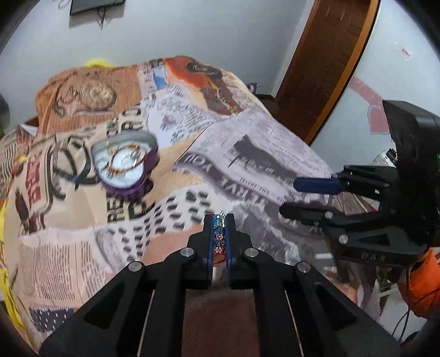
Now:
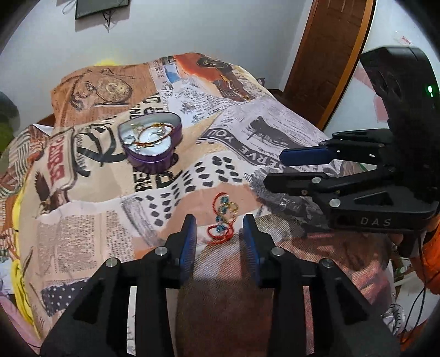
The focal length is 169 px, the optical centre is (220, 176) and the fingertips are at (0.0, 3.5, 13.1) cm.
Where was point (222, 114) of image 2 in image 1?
[202, 135]
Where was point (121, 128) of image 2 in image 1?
[94, 149]
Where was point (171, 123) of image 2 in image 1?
[147, 144]
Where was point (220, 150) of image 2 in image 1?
[195, 184]
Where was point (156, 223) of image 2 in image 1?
[128, 259]
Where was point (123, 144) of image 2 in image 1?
[95, 169]
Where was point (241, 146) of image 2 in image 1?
[220, 176]
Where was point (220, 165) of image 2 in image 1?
[194, 202]
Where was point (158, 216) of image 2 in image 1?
[130, 252]
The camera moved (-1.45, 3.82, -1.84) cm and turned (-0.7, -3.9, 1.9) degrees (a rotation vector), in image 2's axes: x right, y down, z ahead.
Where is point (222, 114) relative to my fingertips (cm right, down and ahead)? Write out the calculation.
In image 1: (202, 135)
Lens distortion: too large to triangulate
Depth by eye ~ 27.7 cm
Right of the camera ~ 0.3 cm
Down from the camera ~ -10.7 cm
Offset = (right, down, depth) - fingertips = (0.3, -10.7, 27.7) - (0.0, 3.5, 13.1) = (0.3, -14.2, 14.6) cm
If I closed now, would that point be between the fingertips? no
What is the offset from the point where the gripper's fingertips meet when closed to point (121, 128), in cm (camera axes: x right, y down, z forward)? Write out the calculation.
In image 1: (94, 149)
Lens distortion: too large to triangulate
Depth by eye ~ 21.8 cm
Right of the camera ~ -15.1 cm
Down from the camera ~ -7.4 cm
Offset = (right, down, depth) - fingertips = (-15.1, -7.4, 21.8) - (0.0, 3.5, 13.1) = (-15.1, -10.9, 8.7) cm
If I closed now, would that point be between the fingertips? no
